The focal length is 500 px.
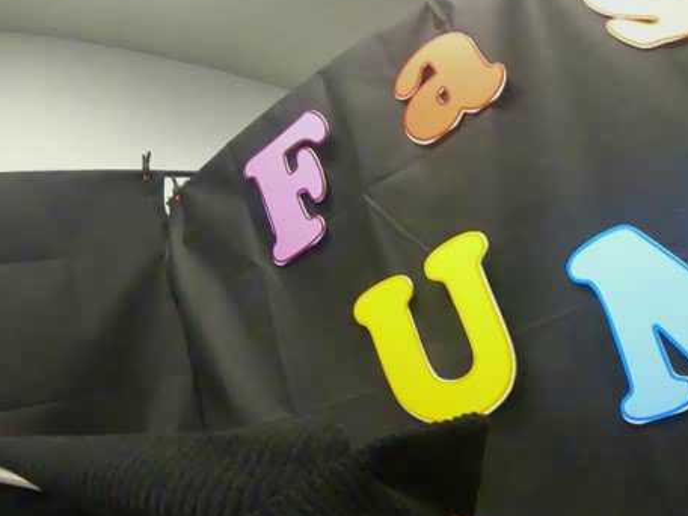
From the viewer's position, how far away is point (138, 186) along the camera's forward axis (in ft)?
5.014

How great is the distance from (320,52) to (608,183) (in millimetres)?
2850

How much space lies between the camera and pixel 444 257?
2.748ft

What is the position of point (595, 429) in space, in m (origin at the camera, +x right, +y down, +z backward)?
(0.358, 0.278, -0.588)

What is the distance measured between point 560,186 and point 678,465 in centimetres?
51.4

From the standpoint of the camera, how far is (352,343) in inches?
37.65

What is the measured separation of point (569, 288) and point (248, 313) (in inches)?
30.51

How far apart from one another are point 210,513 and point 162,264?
4.524 ft

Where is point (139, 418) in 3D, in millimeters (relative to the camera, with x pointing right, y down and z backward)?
(-513, 414, -1039)

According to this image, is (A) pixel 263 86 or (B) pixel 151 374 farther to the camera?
(A) pixel 263 86

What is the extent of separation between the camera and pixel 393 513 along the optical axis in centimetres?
10.4

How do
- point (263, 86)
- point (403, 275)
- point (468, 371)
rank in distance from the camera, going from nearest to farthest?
1. point (468, 371)
2. point (403, 275)
3. point (263, 86)

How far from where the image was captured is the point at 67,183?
137.1 cm

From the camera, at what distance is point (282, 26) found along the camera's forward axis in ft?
8.969

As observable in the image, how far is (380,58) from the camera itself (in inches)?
42.13

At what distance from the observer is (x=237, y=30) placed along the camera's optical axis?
2.701 metres

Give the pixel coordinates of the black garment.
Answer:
[266, 491]

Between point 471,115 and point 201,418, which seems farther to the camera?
point 201,418
